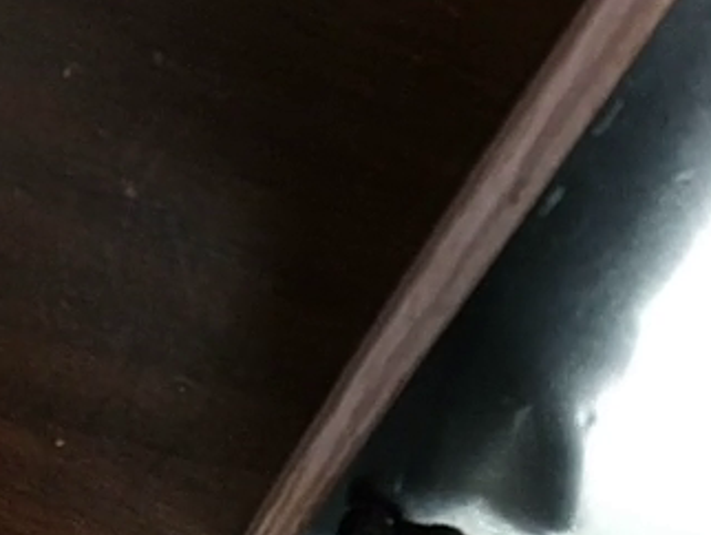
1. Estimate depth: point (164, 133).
about 0.088 m
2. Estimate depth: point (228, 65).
about 0.084 m
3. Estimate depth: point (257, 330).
about 0.097 m
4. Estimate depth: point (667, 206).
about 0.083 m
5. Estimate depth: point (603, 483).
about 0.101 m
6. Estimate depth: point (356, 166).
about 0.087 m
